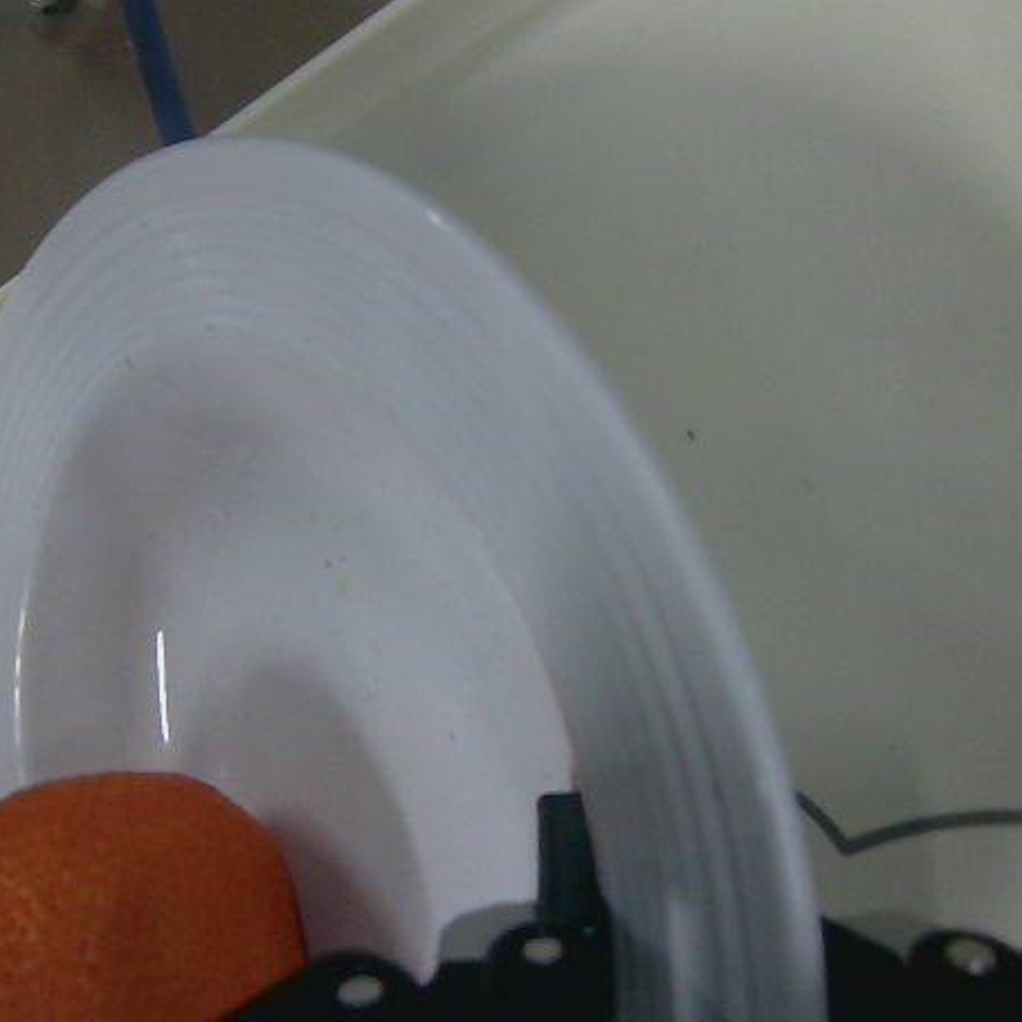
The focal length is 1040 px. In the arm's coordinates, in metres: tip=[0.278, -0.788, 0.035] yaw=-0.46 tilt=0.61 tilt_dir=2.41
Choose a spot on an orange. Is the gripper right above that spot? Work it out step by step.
Orange: pixel (79, 901)
Where the gripper would land: (609, 865)
Offset right in the picture: about -0.068 m
Offset up in the picture: about -0.005 m
Picture right, in the arm's axes = (cos(yaw), sin(yaw)) = (cos(-0.46), sin(-0.46)) = (0.896, -0.444)
Picture up, in the arm's axes = (-sin(yaw), cos(yaw)) = (0.444, 0.896)
Move = offset right * picture right + offset up * picture up = -0.068 * (0.896, -0.444) + (-0.005) * (0.444, 0.896) = (-0.063, 0.026) m
Goal = tip + move = (0.278, -0.788) + (-0.063, 0.026) = (0.215, -0.762) m
Distance to move = sqrt((-0.063)^2 + 0.026^2) = 0.068 m
Lined up (within 0.02 m)? 0.068 >= 0.02, so no
